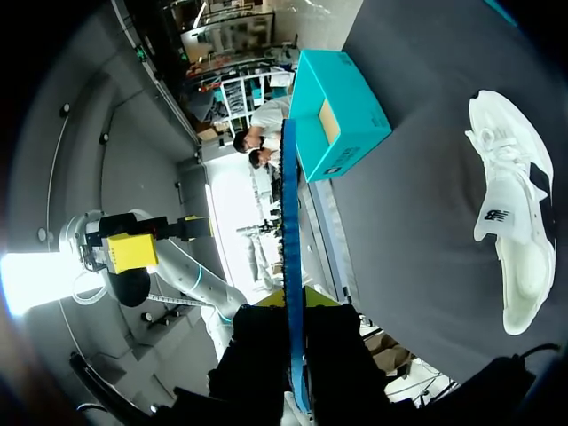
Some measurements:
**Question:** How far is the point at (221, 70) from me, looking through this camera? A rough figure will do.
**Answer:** 2.15 metres.

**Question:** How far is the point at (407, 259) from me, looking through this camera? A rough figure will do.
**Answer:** 0.42 metres.

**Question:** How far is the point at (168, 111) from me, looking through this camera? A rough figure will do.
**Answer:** 2.73 metres.

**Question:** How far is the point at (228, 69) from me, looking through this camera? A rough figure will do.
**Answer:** 2.13 metres.

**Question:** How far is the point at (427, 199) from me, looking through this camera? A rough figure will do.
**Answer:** 0.32 metres.

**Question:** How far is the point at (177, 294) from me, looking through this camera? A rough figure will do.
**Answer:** 3.10 metres.

